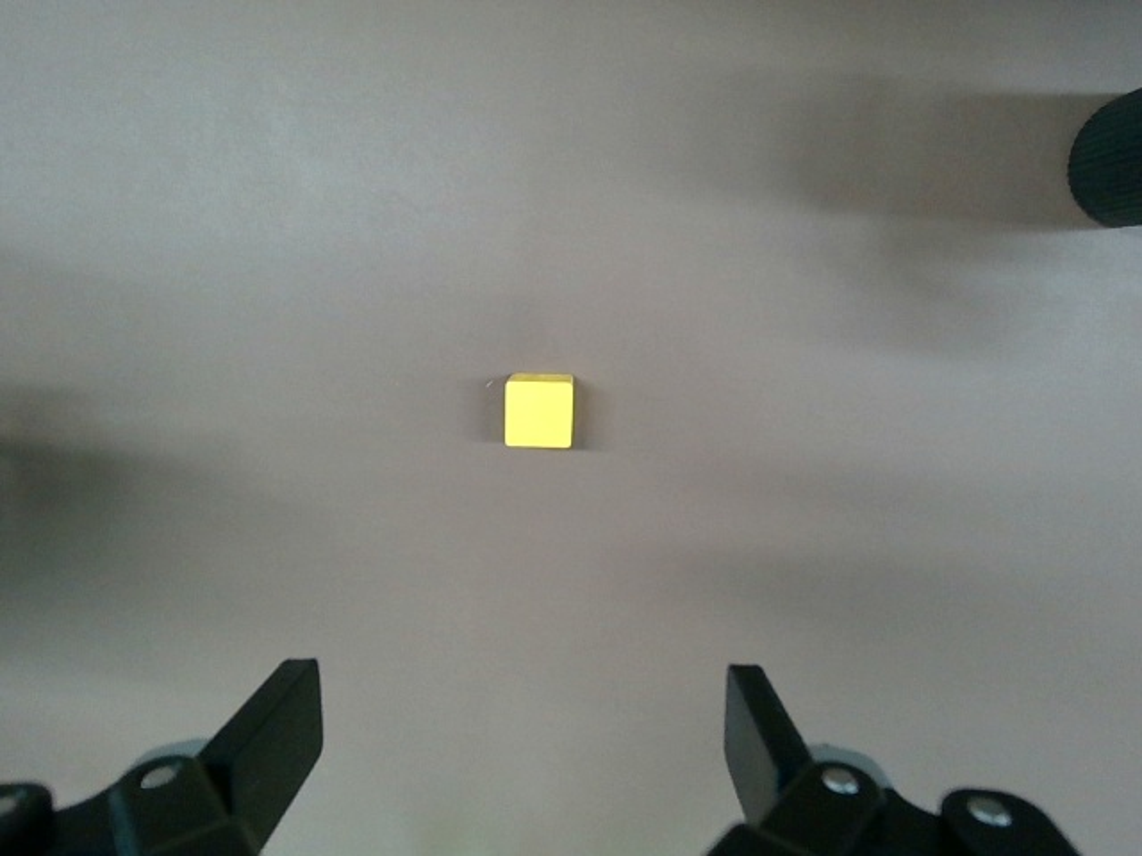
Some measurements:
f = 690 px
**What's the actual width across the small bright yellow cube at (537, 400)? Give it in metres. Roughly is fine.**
Around 0.05 metres, I'd say.

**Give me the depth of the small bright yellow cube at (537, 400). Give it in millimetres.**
Roughly 510 millimetres from the viewpoint.

